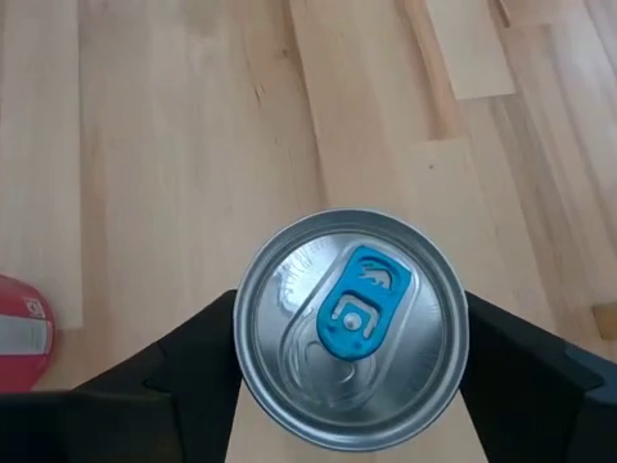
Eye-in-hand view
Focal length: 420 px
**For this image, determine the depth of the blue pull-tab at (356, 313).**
Approximately 91 mm.

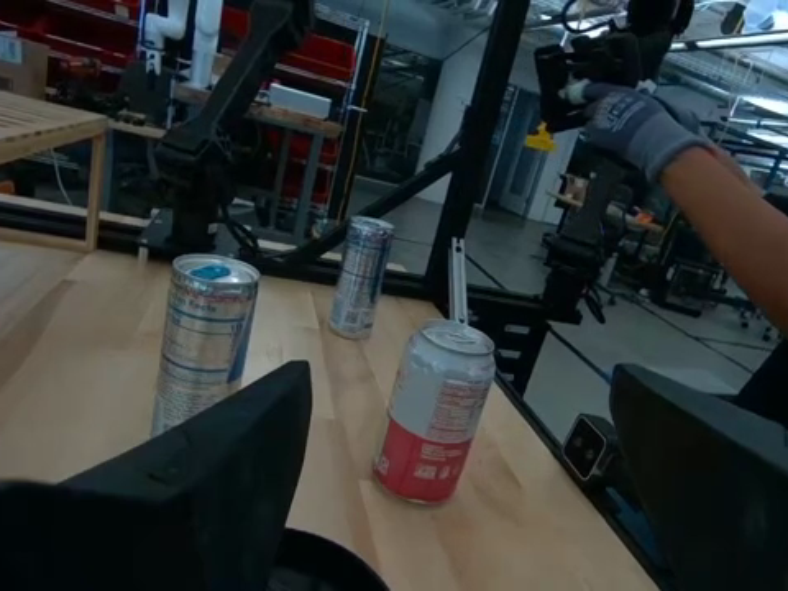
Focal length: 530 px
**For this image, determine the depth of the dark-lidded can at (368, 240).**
Approximately 599 mm.

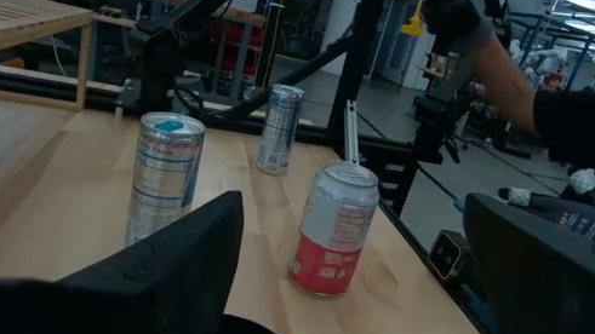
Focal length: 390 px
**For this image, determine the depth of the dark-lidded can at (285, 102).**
Approximately 599 mm.

